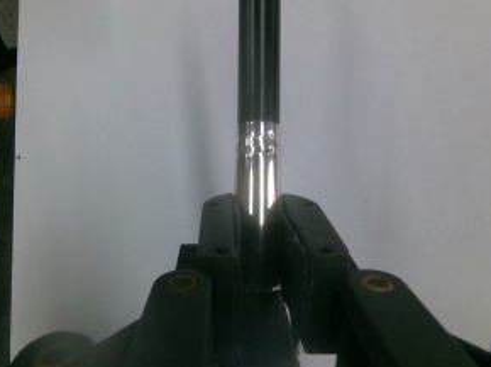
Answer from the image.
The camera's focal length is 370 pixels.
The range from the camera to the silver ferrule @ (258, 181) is 0.086 m.
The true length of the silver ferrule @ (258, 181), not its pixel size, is 0.023 m.
